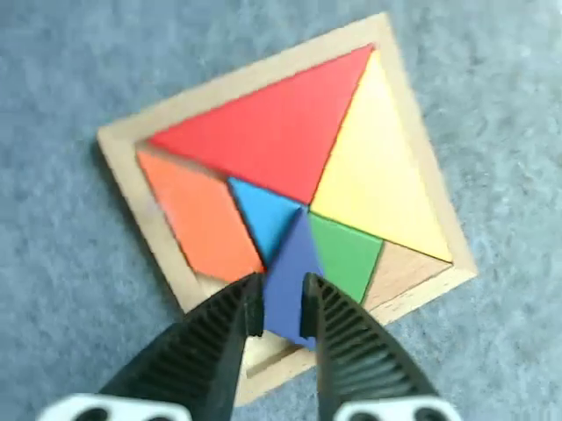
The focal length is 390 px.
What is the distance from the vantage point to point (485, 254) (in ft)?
0.618

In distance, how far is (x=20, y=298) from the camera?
0.154 metres

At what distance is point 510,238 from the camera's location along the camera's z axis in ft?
0.623

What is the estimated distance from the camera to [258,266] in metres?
0.161

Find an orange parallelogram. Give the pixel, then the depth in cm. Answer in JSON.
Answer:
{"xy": [203, 220], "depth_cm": 15.6}

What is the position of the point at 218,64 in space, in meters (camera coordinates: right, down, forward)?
(-0.029, -0.059, 0.159)

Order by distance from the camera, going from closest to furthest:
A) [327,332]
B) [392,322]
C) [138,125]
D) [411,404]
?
1. [411,404]
2. [327,332]
3. [138,125]
4. [392,322]

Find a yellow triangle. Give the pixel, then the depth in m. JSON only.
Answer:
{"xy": [378, 175], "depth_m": 0.166}

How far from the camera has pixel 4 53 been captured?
0.144m

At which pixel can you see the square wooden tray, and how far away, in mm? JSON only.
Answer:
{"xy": [133, 188], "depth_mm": 151}

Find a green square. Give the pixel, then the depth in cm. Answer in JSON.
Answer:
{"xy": [347, 254], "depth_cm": 16.5}

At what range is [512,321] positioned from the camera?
0.633 feet

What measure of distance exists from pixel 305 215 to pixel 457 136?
81 millimetres

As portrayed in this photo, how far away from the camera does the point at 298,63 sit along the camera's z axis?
157 millimetres

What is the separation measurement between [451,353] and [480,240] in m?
0.055

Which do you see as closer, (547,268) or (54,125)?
(54,125)

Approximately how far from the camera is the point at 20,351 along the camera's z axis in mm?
155

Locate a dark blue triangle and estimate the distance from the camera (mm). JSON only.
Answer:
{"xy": [291, 281], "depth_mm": 160}

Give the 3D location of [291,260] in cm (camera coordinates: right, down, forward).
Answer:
(0.0, 2.0, 15.9)

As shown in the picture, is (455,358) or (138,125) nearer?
(138,125)

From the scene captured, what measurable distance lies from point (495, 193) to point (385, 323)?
0.081m

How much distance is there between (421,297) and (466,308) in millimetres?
30

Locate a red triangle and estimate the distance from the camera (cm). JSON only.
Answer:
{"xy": [273, 132], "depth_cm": 15.6}
